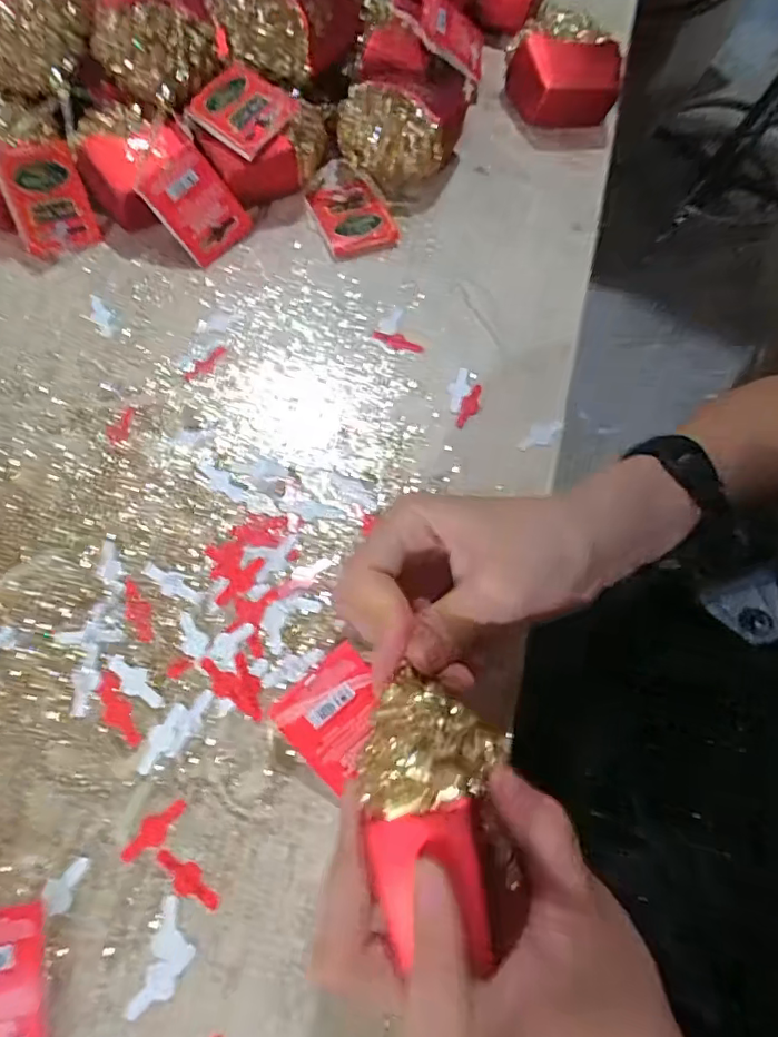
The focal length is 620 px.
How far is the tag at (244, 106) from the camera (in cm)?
37.9
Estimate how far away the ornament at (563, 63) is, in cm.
44.2
